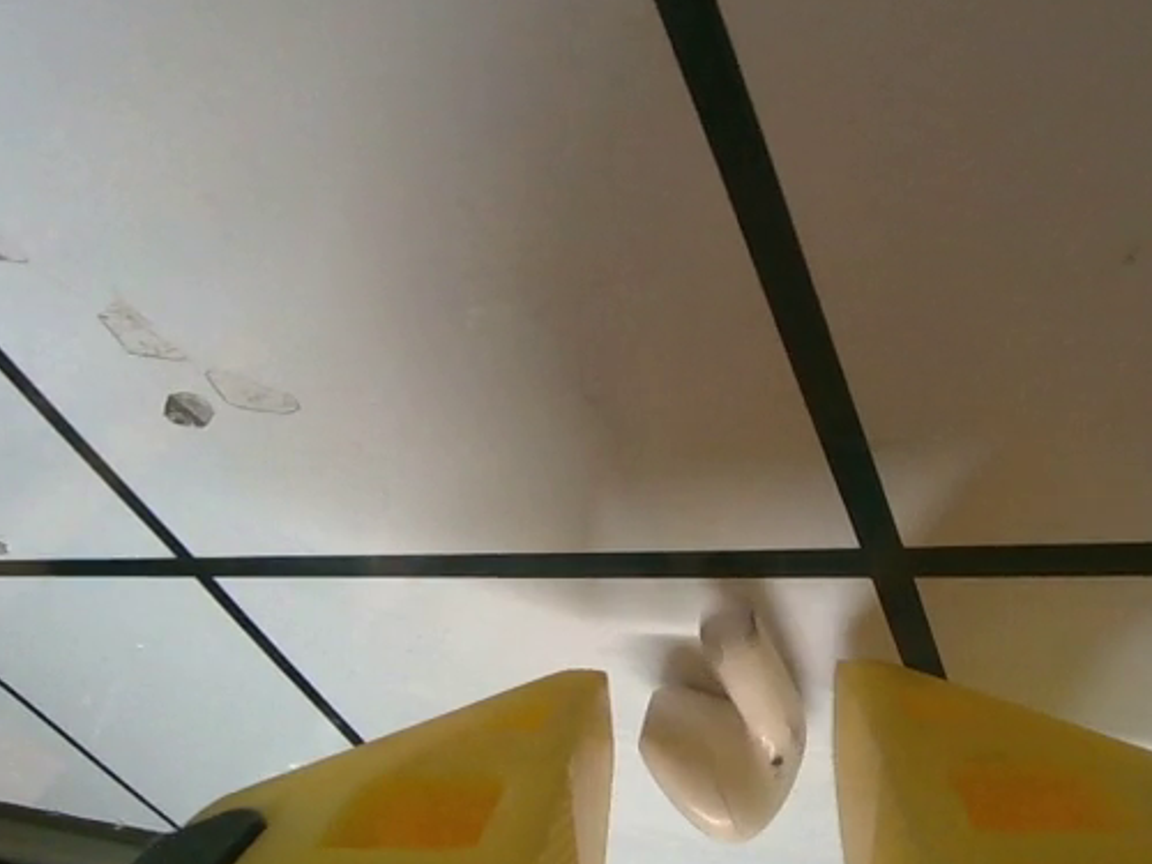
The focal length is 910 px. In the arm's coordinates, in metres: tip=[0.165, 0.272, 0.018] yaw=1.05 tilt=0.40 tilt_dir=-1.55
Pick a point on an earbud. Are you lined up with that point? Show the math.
Earbud: at (724, 754)
Going straight down, the gripper lands at: (720, 714)
Offset right in the picture ~ 0.002 m
Offset up in the picture ~ -0.003 m
Picture right, in the arm's axes = (cos(yaw), sin(yaw)) = (cos(1.05), sin(1.05)) = (0.498, 0.867)
Picture up, in the arm's axes = (-sin(yaw), cos(yaw)) = (-0.867, 0.498)
Move = offset right * picture right + offset up * picture up = 0.002 * (0.498, 0.867) + (-0.003) * (-0.867, 0.498) = (0.004, 0.000) m
Target = tip + move = (0.165, 0.272) + (0.004, 0.000) = (0.169, 0.272) m
Length of the move = sqrt(0.004**2 + 0.000**2) = 0.004 m
Lined up (within 0.02 m)? 0.004 < 0.02, so yes
